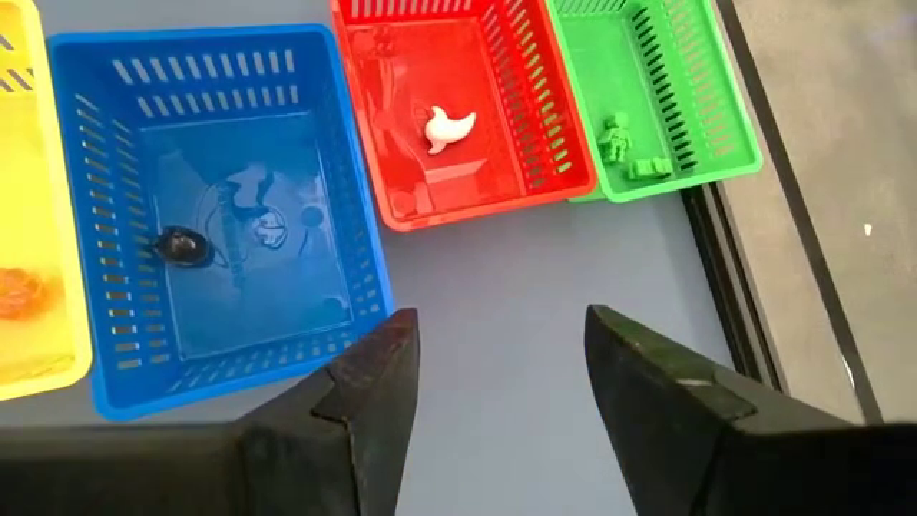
tip-to-red basket near (x=462, y=99) offset: 0.3 in left; 1.8 in up; 8.2 in forward
forward gap from the gripper tips along the gripper's axis to the blue basket near (x=215, y=215): 5.3 in
the dark trinket near (x=181, y=247) side-to-side offset from the gripper axis: 5.5 in left
the blue basket near (x=215, y=215) horizontal side vs hand: left
